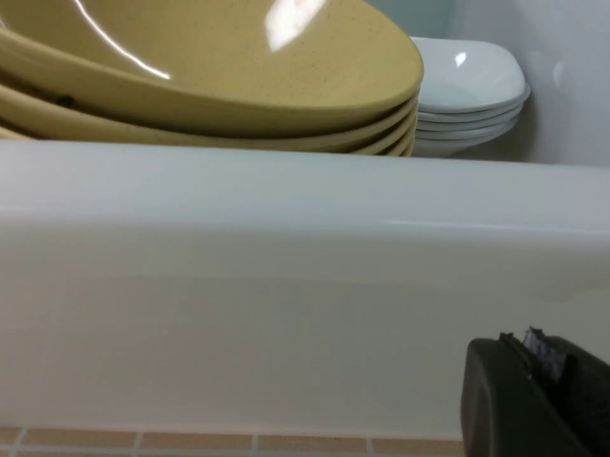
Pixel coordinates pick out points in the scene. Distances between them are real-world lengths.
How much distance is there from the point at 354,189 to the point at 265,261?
2.7 cm

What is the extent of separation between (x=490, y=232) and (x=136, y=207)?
3.11 inches

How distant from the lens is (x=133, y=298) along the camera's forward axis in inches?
6.55

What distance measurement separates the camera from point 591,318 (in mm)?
167

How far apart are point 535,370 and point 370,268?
4.3 cm

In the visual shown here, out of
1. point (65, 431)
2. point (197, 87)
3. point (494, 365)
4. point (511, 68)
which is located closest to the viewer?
point (494, 365)

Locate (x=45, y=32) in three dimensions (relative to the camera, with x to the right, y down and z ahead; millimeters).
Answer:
(-129, -97, 286)

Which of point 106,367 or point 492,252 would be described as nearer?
point 492,252

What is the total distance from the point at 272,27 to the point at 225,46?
0.095ft

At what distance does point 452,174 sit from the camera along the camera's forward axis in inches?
5.59

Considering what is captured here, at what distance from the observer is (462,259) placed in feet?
0.429

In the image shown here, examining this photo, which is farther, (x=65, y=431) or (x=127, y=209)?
(x=65, y=431)

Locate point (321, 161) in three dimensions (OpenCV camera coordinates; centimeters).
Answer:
(0.4, -1.7, 14.3)

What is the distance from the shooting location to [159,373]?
0.663 feet

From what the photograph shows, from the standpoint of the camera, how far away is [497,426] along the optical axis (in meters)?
0.083

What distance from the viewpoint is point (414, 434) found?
0.781 ft

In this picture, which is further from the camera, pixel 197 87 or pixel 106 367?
pixel 197 87

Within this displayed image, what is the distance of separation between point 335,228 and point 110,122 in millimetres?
92

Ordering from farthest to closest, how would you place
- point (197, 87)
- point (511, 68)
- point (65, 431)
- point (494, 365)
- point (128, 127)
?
point (511, 68), point (197, 87), point (65, 431), point (128, 127), point (494, 365)

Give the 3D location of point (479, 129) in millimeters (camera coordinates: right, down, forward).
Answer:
(117, -66, 388)

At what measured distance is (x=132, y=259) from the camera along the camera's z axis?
12.9 cm

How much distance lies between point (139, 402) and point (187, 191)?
0.402ft

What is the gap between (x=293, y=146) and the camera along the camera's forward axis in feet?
0.640
